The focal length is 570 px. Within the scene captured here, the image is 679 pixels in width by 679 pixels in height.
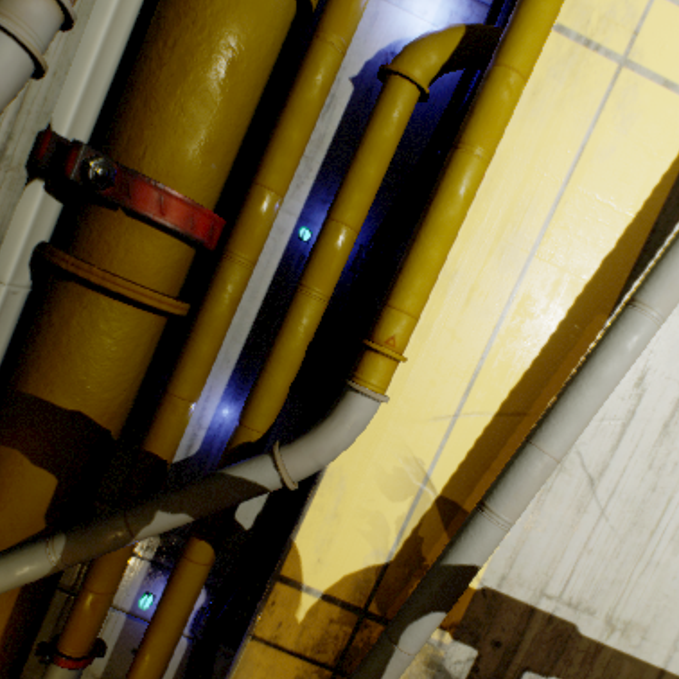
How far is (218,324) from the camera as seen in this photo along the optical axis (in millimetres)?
3928

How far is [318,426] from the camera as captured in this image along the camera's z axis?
351cm

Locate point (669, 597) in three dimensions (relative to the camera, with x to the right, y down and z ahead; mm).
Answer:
(2358, 1845, 3808)

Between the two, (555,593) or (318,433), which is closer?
(318,433)

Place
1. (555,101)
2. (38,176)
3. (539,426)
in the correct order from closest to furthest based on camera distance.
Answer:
(539,426)
(38,176)
(555,101)

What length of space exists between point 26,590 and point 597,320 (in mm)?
4214

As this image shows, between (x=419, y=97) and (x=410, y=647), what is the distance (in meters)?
3.58

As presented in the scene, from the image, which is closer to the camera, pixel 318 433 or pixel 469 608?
pixel 318 433

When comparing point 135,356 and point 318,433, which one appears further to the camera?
point 135,356

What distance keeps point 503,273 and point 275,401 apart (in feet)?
5.75

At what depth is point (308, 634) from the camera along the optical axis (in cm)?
385

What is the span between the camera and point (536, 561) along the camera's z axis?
151 inches

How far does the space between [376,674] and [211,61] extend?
384cm

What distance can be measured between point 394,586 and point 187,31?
372cm

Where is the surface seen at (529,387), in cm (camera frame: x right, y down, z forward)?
(130, 34, 383)

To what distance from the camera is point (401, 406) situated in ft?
12.6

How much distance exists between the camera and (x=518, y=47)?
3.44 meters

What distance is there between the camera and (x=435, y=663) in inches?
151

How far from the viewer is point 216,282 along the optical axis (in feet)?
12.8

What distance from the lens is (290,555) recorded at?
386 cm

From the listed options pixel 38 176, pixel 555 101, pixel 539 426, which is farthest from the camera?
pixel 555 101

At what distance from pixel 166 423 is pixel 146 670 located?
1.79 metres

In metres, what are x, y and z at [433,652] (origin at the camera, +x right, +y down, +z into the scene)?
(0.68, 2.24, 3.83)
